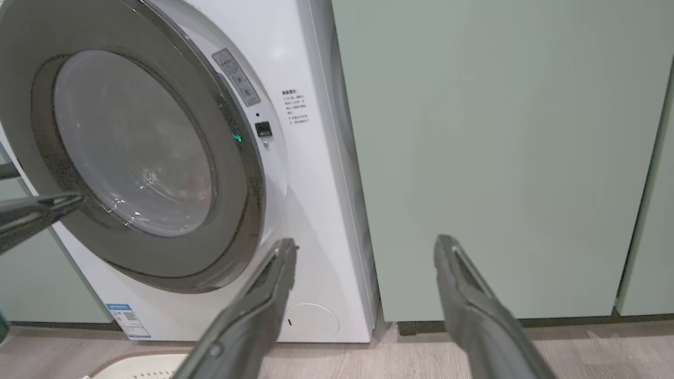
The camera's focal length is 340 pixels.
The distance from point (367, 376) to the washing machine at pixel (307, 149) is 465 mm.
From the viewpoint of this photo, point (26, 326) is 1077 mm away.
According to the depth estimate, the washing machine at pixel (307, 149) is 514 mm from the camera.
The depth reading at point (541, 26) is 394 mm.
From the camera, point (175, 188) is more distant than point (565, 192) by 148 mm.
